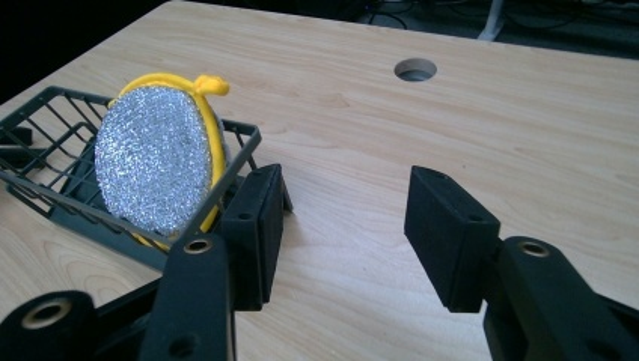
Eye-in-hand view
scrubber pixel: column 154, row 161
distance between point column 576, row 313 and point column 614, row 128: 34.0 cm.
point column 82, row 83 camera depth: 50.2 cm.
